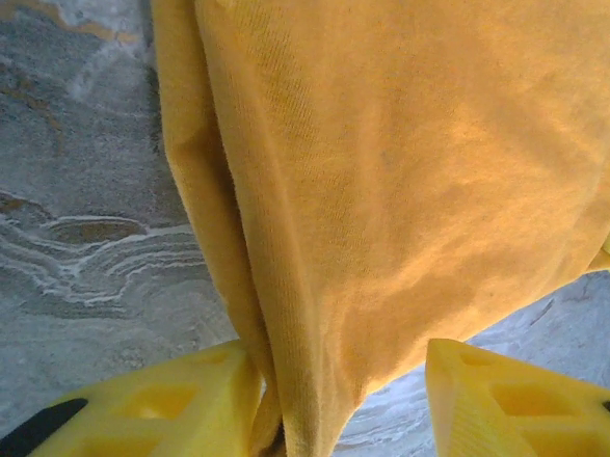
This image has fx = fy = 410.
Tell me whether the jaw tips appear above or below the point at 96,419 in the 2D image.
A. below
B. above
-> B. above
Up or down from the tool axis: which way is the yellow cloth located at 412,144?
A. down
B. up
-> B. up
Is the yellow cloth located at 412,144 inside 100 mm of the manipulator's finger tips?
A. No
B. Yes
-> B. Yes
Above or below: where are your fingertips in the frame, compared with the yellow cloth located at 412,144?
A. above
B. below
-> B. below
